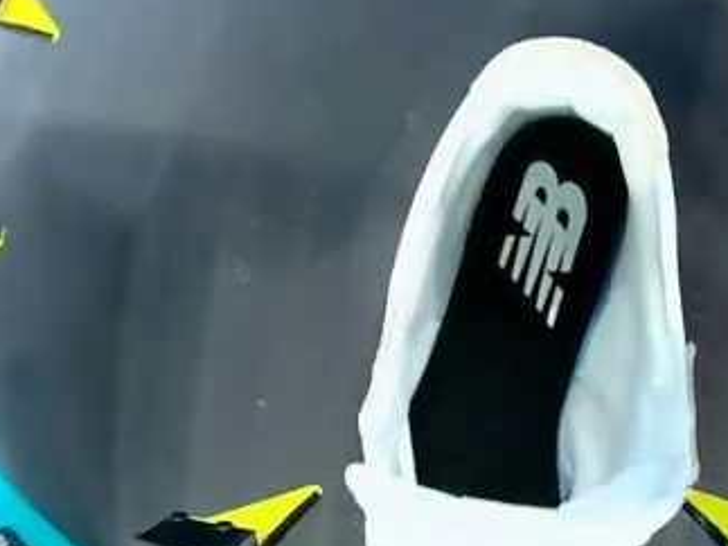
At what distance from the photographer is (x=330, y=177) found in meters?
0.246

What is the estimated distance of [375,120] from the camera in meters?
0.239

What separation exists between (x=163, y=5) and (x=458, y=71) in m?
0.240

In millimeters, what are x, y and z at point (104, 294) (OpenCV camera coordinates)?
(-185, 10, 300)

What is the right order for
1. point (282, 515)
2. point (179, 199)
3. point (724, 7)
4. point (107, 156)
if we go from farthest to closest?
point (107, 156)
point (179, 199)
point (724, 7)
point (282, 515)

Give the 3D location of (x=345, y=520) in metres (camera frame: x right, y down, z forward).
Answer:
(-0.017, 0.134, 0.241)

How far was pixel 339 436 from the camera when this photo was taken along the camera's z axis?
242 mm

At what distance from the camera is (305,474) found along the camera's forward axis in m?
0.248

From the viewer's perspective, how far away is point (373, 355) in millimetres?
236

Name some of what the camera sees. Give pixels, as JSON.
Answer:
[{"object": "white logo", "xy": [542, 222]}, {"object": "black insole", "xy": [515, 307]}]

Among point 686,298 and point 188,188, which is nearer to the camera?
point 686,298

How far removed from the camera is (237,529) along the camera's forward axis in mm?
80

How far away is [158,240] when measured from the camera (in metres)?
0.283

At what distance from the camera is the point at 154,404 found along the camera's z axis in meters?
0.284

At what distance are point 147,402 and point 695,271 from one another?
1.082ft

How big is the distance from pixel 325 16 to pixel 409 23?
0.052 m

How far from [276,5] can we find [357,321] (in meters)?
0.200

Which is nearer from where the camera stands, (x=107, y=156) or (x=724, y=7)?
(x=724, y=7)
